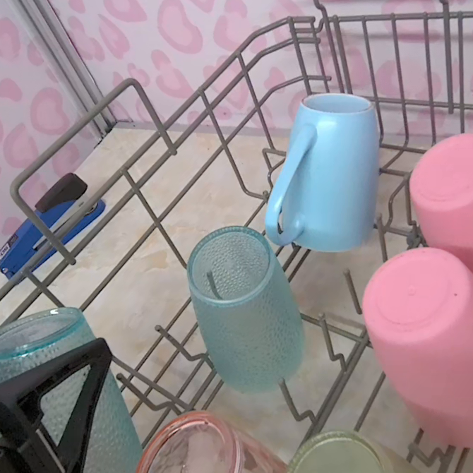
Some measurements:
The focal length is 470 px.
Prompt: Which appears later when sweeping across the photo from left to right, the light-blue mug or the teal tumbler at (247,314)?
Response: The light-blue mug.

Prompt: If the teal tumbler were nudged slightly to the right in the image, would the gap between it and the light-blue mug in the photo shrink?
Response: Yes.

